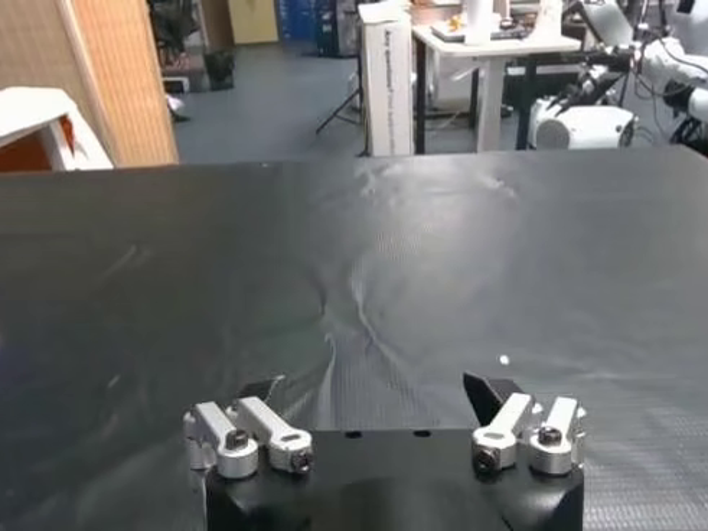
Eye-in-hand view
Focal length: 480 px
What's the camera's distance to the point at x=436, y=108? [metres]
I'd say 3.542 metres.
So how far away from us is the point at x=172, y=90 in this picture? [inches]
Depth: 187.6 inches.
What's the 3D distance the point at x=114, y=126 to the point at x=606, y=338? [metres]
Just about 2.763 metres.
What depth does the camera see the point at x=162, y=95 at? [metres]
The point at x=162, y=95 sits about 2.598 metres away.
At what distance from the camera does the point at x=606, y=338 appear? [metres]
It's 0.303 metres away.
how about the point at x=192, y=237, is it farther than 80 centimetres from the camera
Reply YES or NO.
NO
